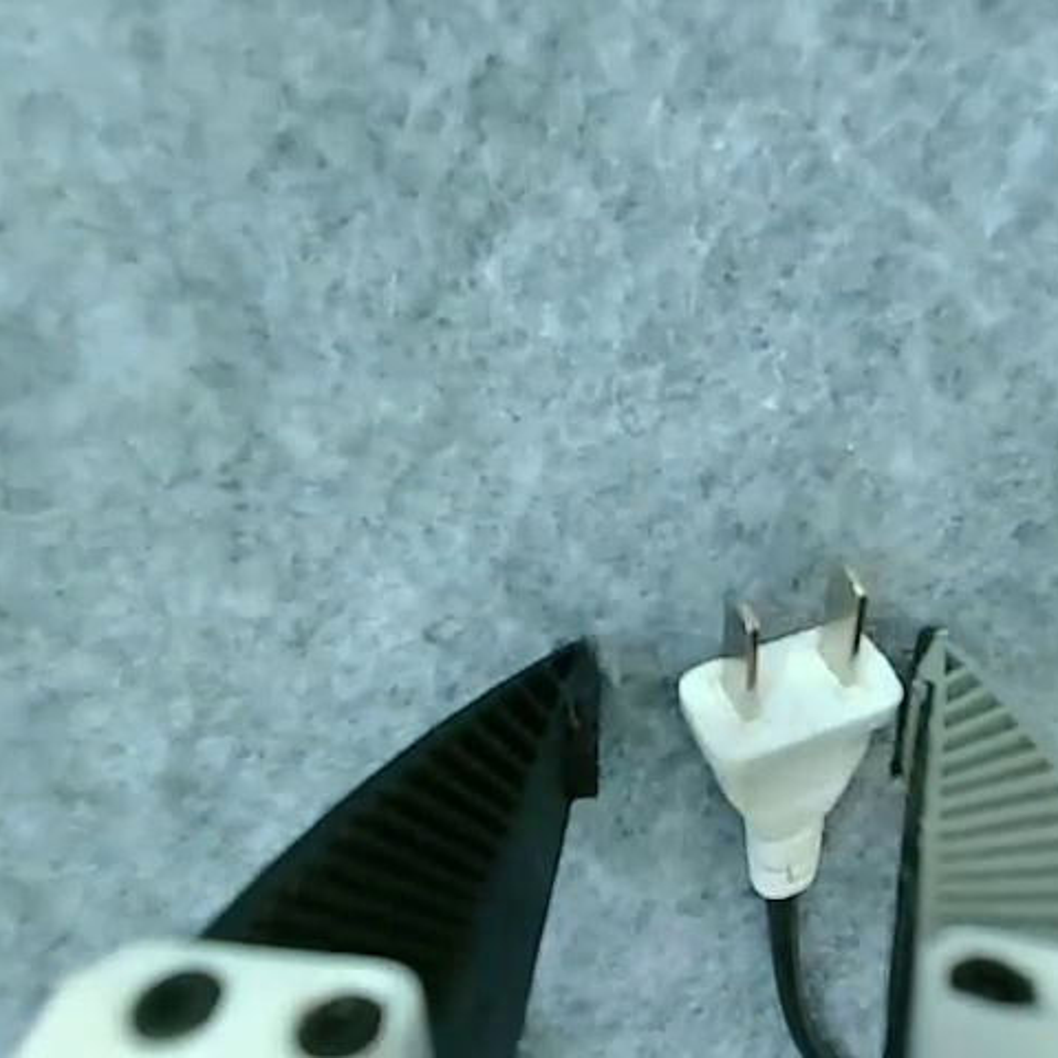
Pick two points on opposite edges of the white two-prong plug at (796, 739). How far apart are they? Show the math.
Actual size ≈ 2.4 cm
Edge pixels: (713, 771), (902, 699)
Apparent size = √((902 − 713)² + (771 − 699)²) = 202 px
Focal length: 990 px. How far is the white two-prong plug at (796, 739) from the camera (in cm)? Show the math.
Distance from the camera = focal length × actual size / apparent size = 990 × 2.4 / 202 = 11.8 cm
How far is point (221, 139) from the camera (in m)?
0.083
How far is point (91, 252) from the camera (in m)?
0.085
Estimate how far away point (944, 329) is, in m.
0.103
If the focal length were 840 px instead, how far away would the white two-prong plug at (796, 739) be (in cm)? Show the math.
Distance from the camera = focal length × actual size / apparent size = 840 × 2.4 / 202 = 10.0 cm
